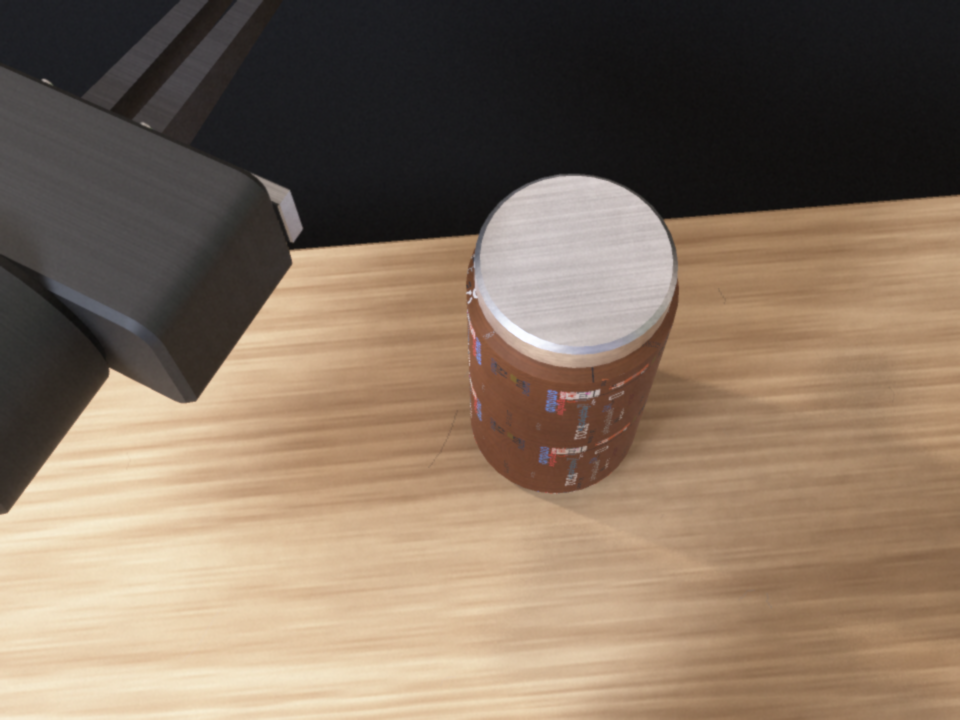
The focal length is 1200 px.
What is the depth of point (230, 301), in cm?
31.9
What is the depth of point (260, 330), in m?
0.562
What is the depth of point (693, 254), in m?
0.576
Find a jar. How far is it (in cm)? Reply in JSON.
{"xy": [566, 328], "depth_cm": 39.3}
